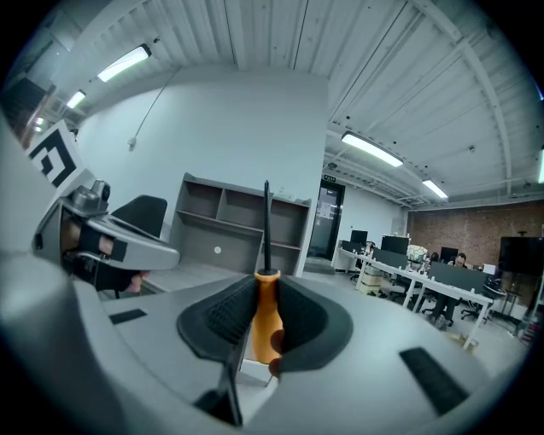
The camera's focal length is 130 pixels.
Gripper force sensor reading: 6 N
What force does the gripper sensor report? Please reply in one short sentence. The gripper force sensor reports 6 N.
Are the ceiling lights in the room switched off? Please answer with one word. No
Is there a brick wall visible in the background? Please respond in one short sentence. Yes, a brick wall is visible in the background on the right.
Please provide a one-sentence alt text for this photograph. A wrist-level fisheye view shows a gripper holding a tool with an orange handle in an office with desks and shelving.
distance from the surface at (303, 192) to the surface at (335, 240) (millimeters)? roughly 3199 mm
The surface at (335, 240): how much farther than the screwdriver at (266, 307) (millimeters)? roughly 3427 mm
